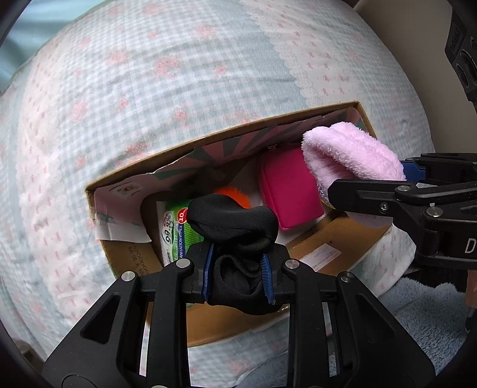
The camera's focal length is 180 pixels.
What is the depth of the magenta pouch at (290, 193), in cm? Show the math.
Actual span ~ 9.6 cm
Opposite edges: (274, 150), (302, 224)
Span in pixels = sqrt((302 - 274)**2 + (224 - 150)**2) = 79 px
Depth = focal length * actual span / span in pixels = 180 * 9.6 / 79 = 21.9 cm
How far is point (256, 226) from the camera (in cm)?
8.8
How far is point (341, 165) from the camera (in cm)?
9.8
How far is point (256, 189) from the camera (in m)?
0.241
